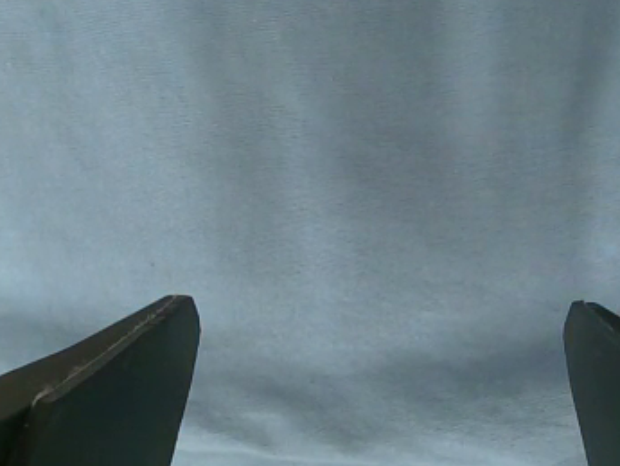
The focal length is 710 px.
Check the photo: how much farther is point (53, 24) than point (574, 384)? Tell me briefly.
Depth difference is 4.4 centimeters.
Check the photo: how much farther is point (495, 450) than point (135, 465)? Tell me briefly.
Depth difference is 8.3 centimeters.
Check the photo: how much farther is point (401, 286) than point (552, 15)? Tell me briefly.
Depth difference is 3.7 centimeters.
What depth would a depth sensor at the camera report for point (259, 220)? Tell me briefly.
About 19.1 centimeters from the camera.
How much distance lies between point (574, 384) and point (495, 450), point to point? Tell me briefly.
Estimated: 7.2 centimeters.
